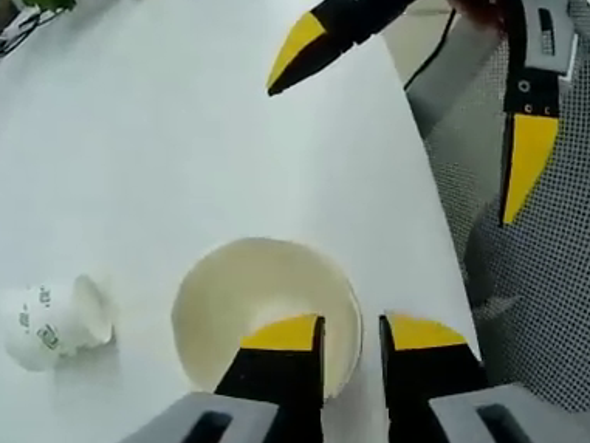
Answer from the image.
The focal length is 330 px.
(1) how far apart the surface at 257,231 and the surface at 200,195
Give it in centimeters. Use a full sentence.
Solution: The direct distance between the surface at 257,231 and the surface at 200,195 works out to 6 cm.
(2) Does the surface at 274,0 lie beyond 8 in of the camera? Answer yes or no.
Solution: yes
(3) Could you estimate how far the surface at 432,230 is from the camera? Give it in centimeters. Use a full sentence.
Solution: The estimated depth of the surface at 432,230 from the camera is 24 cm.
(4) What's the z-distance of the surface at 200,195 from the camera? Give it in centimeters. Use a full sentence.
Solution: The distance between the lens and the surface at 200,195 is 28 cm.
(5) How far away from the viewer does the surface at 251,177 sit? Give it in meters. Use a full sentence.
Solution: The surface at 251,177 has a depth from the camera of 0.28 m.
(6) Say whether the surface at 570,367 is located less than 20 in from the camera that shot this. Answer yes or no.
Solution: yes
